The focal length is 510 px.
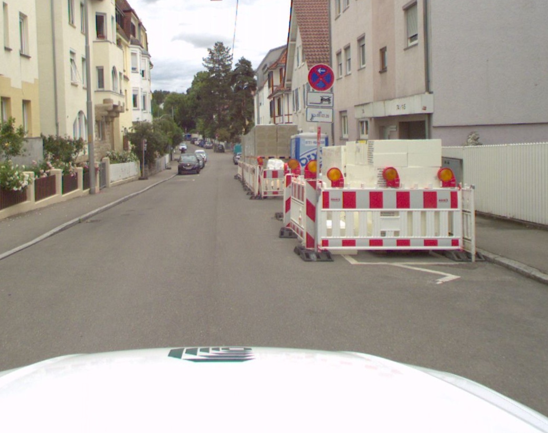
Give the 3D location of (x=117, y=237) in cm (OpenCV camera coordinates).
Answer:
(-315, 43, 1003)

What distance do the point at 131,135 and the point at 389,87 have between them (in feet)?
81.5

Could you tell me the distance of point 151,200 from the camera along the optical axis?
18899 mm

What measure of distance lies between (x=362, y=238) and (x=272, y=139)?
42.0 ft

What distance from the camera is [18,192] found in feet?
43.9

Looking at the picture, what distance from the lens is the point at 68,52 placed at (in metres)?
24.3

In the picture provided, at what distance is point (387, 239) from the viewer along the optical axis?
26.3ft

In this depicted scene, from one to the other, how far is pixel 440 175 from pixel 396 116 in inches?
133

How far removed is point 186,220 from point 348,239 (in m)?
5.45

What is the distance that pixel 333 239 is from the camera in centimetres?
791

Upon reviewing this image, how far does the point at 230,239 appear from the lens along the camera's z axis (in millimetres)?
9440

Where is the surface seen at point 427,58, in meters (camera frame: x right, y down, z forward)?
(4.18, -4.34, 14.50)

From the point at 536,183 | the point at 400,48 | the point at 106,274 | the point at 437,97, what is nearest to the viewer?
the point at 106,274

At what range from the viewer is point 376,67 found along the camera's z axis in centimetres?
1877

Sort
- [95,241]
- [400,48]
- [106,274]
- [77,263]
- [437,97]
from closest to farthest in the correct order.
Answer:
[106,274] → [77,263] → [95,241] → [437,97] → [400,48]

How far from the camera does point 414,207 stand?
8.05 meters

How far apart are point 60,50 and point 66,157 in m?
6.30

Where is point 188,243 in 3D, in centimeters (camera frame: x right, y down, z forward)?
(-155, 48, 913)

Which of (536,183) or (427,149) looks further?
(427,149)

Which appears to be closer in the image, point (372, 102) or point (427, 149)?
point (427, 149)

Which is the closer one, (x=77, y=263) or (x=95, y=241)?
(x=77, y=263)

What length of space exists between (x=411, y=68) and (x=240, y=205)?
6.56 m

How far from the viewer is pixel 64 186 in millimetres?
17761
